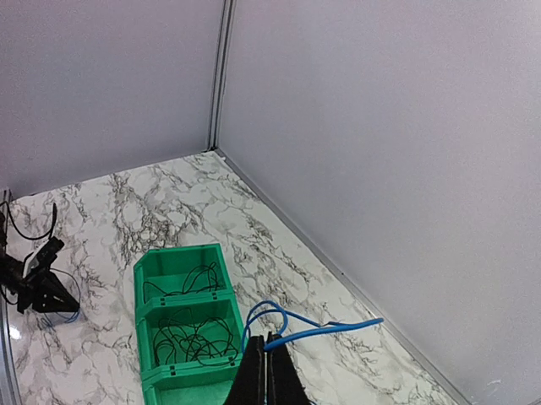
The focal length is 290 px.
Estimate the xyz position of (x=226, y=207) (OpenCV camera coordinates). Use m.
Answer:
(-0.100, 0.018, 0.778)

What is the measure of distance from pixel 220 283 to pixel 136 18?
71.3 centimetres

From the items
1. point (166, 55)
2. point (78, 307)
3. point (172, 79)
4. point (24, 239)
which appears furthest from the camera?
point (172, 79)

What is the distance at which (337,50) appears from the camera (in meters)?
0.520

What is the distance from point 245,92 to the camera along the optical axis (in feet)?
2.684

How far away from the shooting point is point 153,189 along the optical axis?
0.785 metres

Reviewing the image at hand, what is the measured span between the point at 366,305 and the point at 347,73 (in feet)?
1.619

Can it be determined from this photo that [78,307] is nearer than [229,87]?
Yes

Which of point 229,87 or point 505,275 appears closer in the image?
point 505,275

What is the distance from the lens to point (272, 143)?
0.773 m

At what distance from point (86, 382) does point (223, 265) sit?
0.336 m

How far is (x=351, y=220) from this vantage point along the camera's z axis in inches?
24.16

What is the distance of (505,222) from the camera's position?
33.9 cm

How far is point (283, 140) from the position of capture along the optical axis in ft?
2.407

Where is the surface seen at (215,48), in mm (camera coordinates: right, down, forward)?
(-152, -484, 836)

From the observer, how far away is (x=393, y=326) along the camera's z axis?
55.7 cm

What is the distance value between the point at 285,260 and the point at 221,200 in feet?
0.826

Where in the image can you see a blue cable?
(321, 328)
